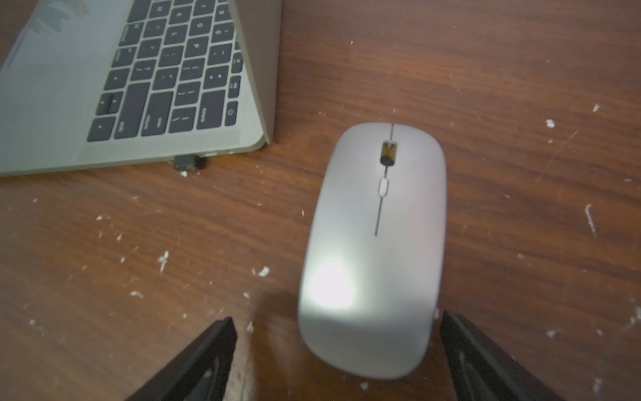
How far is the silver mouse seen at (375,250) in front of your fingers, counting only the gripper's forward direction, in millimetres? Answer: 11 millimetres
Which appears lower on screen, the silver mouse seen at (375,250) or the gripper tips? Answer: the gripper tips
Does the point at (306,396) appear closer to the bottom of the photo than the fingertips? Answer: yes
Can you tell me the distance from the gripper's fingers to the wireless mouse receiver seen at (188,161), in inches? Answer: 4.7 inches
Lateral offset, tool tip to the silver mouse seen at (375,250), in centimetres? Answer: right by 1.7 centimetres
